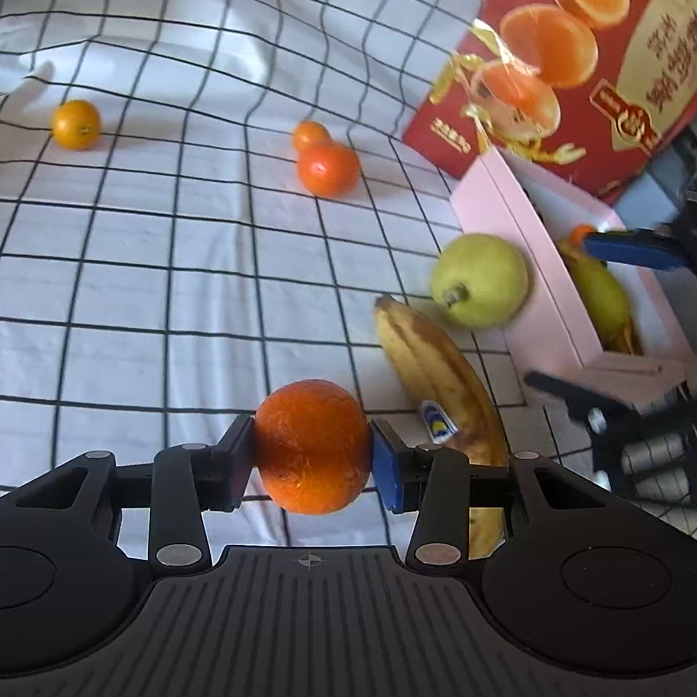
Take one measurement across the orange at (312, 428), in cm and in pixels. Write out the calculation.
Real span ~ 4.5 cm
Endpoints: (311, 378), (314, 515)
Span in pixels = sqrt((314 - 311)**2 + (515 - 378)**2) = 137 px
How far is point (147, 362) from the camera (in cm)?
18.6
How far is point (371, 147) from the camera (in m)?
0.366
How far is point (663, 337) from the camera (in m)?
0.311
